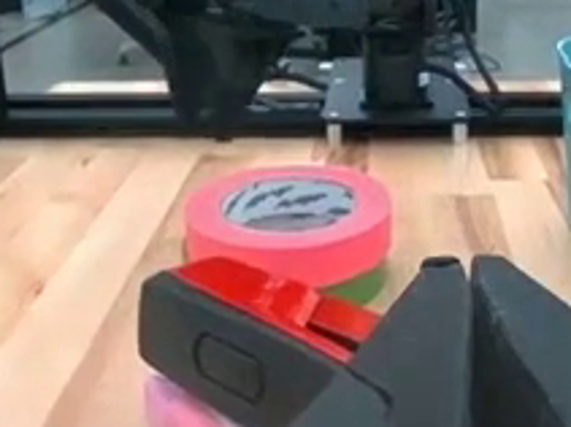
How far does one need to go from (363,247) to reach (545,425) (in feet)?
1.349

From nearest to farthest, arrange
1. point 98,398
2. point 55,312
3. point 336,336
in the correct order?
point 336,336 → point 98,398 → point 55,312

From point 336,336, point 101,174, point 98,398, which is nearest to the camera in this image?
point 336,336

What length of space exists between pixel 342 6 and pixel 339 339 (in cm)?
18.8

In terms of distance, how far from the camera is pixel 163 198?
663 millimetres

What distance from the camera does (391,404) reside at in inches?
2.68

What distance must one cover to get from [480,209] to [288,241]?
20.5cm

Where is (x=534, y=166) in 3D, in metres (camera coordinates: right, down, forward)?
(0.202, -0.038, 0.691)

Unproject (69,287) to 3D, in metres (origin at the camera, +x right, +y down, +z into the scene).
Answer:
(-0.126, 0.043, 0.545)

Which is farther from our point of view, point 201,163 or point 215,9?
point 201,163

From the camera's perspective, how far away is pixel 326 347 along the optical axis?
1.067ft

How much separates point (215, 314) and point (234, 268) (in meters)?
0.037

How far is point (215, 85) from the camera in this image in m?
0.508

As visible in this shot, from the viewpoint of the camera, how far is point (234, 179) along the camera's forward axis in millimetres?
551

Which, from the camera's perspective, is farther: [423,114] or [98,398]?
[423,114]

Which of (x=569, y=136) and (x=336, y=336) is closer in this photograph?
(x=336, y=336)

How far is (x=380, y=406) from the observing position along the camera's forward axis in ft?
0.224

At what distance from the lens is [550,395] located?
0.069 metres

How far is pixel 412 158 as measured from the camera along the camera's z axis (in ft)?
2.347

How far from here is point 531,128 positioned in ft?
2.490

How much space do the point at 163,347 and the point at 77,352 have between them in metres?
0.130

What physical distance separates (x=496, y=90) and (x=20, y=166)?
1.370 ft

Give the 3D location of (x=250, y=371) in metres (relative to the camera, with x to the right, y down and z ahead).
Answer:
(-0.012, 0.058, 0.335)
